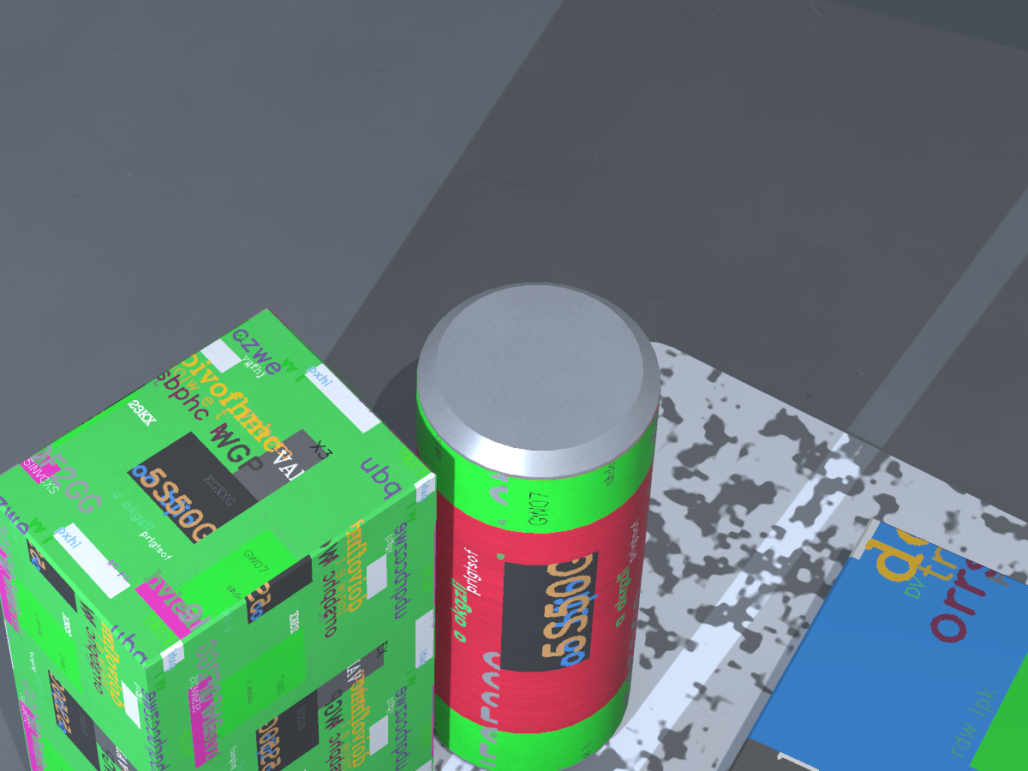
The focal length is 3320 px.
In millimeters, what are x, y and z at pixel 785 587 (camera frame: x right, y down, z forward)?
(69, 51, 846)

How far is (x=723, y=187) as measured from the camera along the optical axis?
3.038ft

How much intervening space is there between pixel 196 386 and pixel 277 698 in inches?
2.77

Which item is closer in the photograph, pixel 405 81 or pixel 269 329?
pixel 269 329

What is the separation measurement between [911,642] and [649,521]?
12.3cm

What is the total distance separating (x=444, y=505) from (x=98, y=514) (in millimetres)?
79

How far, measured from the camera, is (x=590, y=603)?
2.464 feet

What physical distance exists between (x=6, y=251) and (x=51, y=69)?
6.7 centimetres

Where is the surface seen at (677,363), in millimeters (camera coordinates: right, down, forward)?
(44, -6, 888)

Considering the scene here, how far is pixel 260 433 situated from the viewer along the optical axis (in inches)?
27.95

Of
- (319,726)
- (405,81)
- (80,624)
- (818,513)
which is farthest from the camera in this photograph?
(405,81)

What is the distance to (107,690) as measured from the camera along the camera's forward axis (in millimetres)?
705

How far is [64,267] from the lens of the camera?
2.962ft

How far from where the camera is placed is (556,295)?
730 millimetres

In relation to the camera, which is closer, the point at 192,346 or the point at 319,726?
the point at 319,726

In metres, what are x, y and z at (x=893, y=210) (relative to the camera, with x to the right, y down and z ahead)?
(0.105, -0.049, 0.922)

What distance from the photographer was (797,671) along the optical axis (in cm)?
74.3

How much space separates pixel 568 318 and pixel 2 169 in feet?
0.83

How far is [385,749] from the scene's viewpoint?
2.553 ft

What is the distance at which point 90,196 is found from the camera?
91.8cm

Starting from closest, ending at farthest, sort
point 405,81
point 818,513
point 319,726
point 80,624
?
point 80,624
point 319,726
point 818,513
point 405,81

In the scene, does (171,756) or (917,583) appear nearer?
(171,756)

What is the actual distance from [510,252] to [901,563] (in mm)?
190
